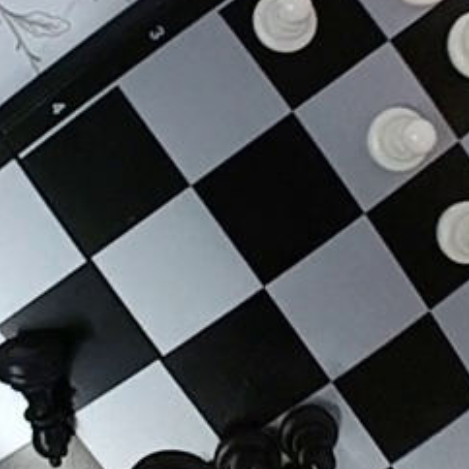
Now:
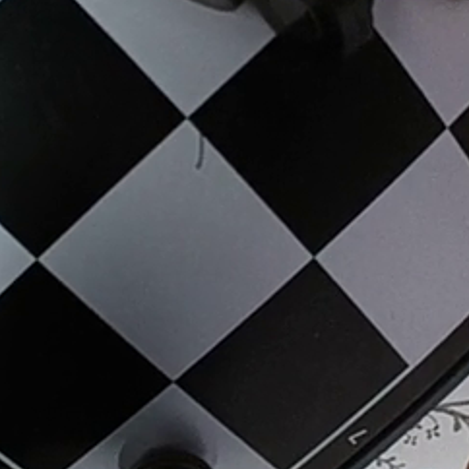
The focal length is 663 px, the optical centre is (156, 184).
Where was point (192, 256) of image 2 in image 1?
out of view
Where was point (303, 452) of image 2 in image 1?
out of view
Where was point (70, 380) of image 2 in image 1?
out of view
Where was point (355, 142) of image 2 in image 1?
out of view
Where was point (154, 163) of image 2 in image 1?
out of view
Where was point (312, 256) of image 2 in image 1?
out of view
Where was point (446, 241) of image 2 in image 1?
out of view
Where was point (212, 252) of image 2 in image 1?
out of view
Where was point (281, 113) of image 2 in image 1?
out of view
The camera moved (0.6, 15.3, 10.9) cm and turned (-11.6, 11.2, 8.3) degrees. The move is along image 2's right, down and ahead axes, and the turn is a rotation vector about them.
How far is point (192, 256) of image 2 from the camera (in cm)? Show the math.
In image 1: out of view, so can't triangulate
Estimated depth ≈ 10.3 cm
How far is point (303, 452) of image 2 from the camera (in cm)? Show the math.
In image 1: out of view, so can't triangulate
Estimated depth ≈ 11.6 cm
